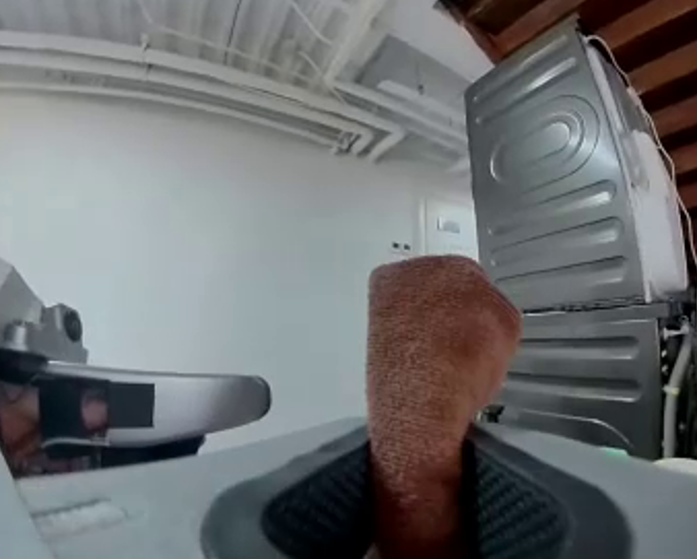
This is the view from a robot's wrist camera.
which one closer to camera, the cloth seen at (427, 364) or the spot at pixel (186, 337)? The closer one is the cloth seen at (427, 364).
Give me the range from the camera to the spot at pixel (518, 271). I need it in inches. Estimated at 30.3 inches.
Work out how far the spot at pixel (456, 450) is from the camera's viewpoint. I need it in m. 0.081 metres.
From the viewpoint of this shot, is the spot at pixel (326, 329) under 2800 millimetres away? Yep.
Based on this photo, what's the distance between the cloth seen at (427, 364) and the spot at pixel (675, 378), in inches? Roughly 28.6 inches in a straight line.
